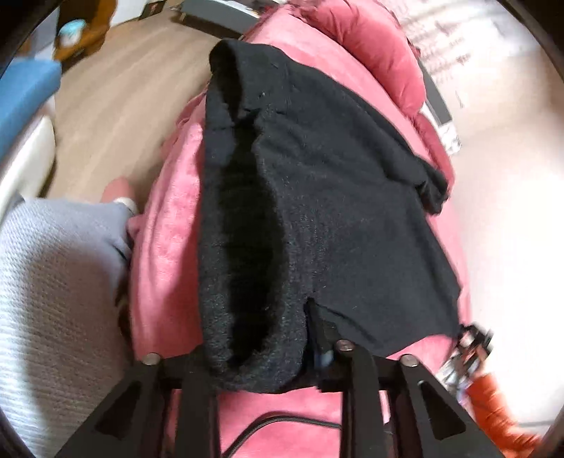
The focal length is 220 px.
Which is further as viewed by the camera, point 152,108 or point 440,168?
point 440,168

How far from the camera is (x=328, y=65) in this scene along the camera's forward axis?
345mm

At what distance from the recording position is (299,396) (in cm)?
13.2

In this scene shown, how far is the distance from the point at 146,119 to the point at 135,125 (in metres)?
0.047

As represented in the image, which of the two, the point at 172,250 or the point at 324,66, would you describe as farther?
the point at 324,66

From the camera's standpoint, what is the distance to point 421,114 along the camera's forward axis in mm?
1092

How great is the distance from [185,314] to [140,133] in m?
0.673

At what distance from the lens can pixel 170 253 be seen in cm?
11.4

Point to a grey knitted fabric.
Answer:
(52,281)

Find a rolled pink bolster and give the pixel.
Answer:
(373,45)

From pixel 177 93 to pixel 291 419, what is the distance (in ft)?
3.125

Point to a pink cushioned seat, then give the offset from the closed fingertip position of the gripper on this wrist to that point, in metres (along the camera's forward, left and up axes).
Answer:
(166,246), offset (-0.017, 0.066, 0.034)

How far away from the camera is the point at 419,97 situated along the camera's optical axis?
0.796 meters

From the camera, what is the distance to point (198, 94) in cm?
67.4

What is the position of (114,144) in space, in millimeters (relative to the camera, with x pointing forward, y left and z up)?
(450, 489, 295)

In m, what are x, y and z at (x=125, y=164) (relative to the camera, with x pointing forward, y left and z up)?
(0.469, 0.437, 0.228)

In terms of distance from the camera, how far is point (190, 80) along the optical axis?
26.27 inches

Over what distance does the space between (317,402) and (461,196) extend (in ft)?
8.092

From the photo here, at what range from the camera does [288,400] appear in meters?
0.126

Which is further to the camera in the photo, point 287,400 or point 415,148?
point 415,148
